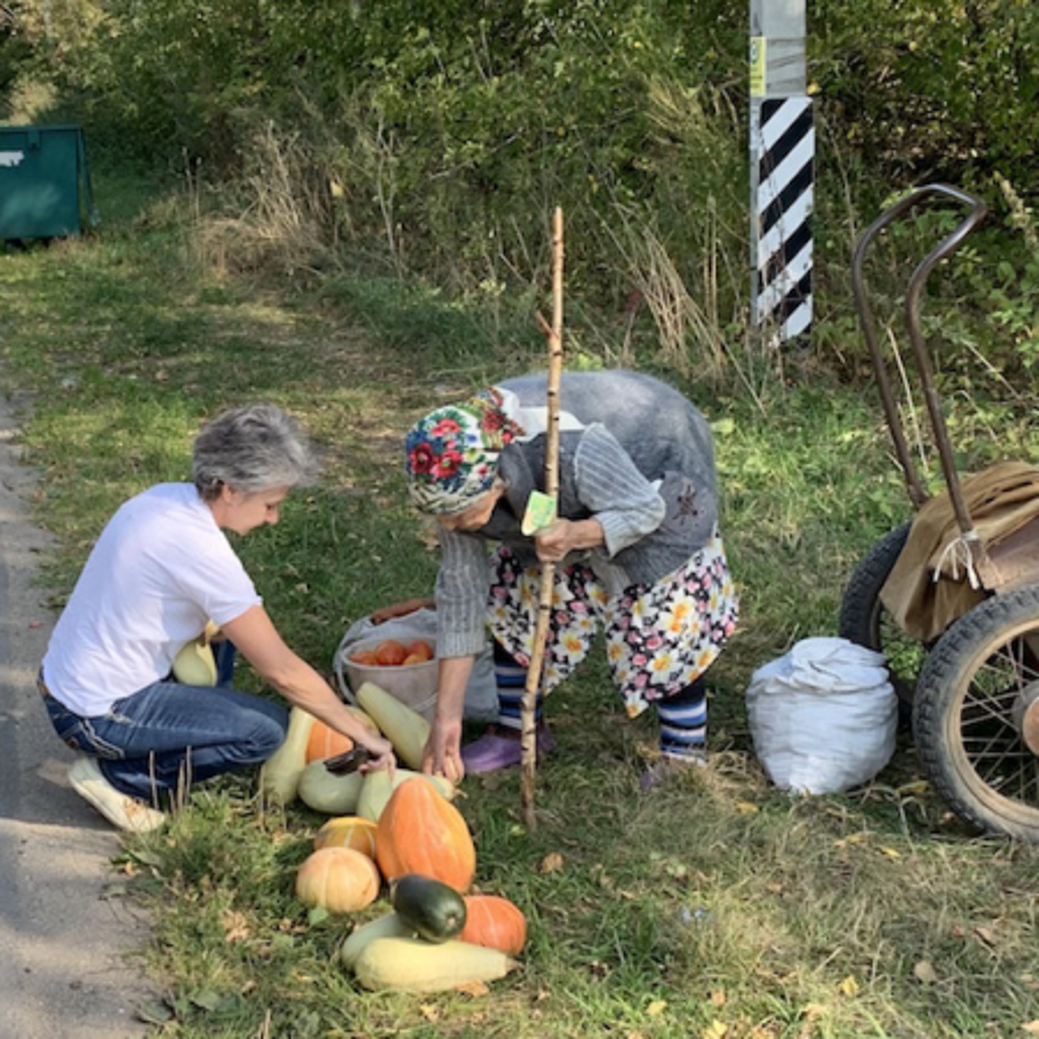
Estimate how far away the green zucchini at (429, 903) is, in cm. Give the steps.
Edges: (392, 906), (467, 907)
True size ≈ 16.5 cm
Size in pixels = √((467 - 392)² + (907 - 906)²) = 75 px
Focal length ≈ 1500 px
Depth = focal length × true size / size in pixels = 1500 × 16.5 / 75 = 330.0 cm
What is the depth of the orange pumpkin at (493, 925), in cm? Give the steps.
Edges: (460, 935), (527, 935)
True size ≈ 15.4 cm
Size in pixels = 527 - 460 = 67 px
Depth = focal length × true size / size in pixels = 1500 × 15.4 / 67 = 344.8 cm
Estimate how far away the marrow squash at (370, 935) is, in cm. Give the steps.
Edges: (338, 959), (402, 923)
True size ≈ 16.7 cm
Size in pixels = √((402 - 338)² + (959 - 923)²) = 73 px
Depth = focal length × true size / size in pixels = 1500 × 16.7 / 73 = 343.2 cm
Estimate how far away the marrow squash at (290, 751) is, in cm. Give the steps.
Edges: (303, 709), (269, 805)
True size ≈ 28.4 cm
Size in pixels = √((303 - 269)² + (805 - 709)²) = 102 px
Depth = focal length × true size / size in pixels = 1500 × 28.4 / 102 = 417.6 cm
